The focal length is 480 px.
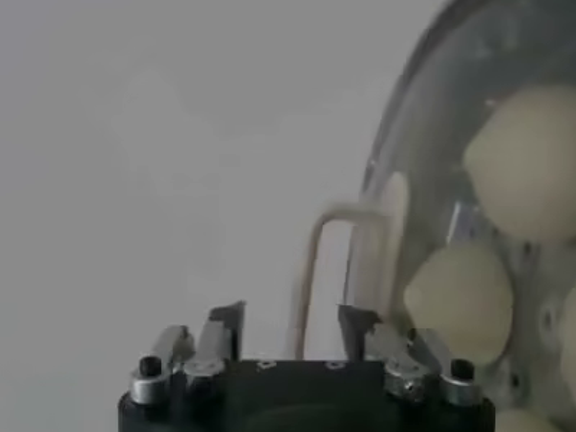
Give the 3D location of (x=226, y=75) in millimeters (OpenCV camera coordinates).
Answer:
(-74, -169, 565)

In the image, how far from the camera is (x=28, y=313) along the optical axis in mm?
532

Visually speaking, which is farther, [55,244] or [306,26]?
[306,26]

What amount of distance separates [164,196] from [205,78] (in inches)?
5.87

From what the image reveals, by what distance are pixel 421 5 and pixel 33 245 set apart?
22.05 inches

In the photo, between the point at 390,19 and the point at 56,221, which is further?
the point at 390,19

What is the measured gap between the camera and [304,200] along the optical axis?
1.911ft

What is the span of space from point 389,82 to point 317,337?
33.1 cm

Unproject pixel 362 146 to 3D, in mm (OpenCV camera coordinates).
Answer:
(92, -87, 595)

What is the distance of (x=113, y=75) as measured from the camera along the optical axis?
543mm

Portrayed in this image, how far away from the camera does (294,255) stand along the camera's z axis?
581 millimetres

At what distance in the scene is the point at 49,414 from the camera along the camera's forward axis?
537 millimetres

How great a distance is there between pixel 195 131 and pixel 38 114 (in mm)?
181

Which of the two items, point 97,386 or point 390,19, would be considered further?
point 390,19

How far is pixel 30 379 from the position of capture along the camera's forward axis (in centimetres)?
53.3

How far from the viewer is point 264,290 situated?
57.5 centimetres

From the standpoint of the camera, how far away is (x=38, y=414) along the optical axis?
535 millimetres

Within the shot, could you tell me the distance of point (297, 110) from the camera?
0.580 m

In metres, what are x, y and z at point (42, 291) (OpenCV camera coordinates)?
(-0.283, 0.087, 0.534)

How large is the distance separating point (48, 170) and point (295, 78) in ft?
1.027

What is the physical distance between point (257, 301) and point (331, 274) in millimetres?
98
